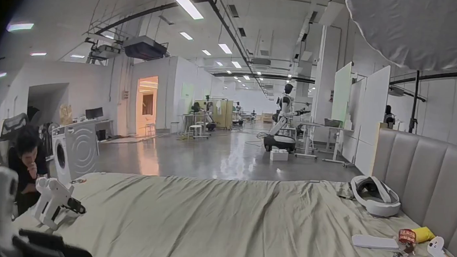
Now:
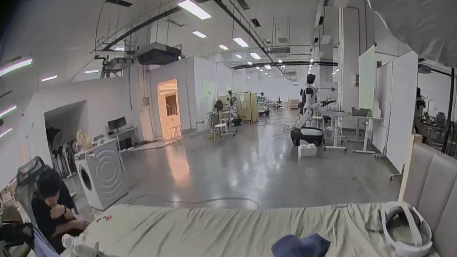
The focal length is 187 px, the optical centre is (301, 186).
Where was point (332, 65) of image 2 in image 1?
[309, 82]
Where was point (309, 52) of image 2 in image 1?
[289, 67]
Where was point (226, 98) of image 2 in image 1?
[203, 102]
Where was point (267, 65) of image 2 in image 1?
[246, 76]
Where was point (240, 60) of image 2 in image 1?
[221, 68]
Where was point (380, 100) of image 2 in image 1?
[352, 113]
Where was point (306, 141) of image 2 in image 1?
[278, 147]
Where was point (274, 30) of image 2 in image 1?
[258, 42]
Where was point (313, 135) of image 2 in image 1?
[285, 142]
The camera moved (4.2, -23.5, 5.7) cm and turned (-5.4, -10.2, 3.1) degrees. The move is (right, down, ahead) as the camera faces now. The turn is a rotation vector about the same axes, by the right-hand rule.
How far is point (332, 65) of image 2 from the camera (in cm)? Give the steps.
Same point in image 1: (309, 82)
Lens distortion: too large to triangulate
Depth ≈ 565.6 cm
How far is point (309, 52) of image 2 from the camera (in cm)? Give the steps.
Same point in image 1: (289, 67)
Lens distortion: too large to triangulate
Depth ≈ 578.1 cm
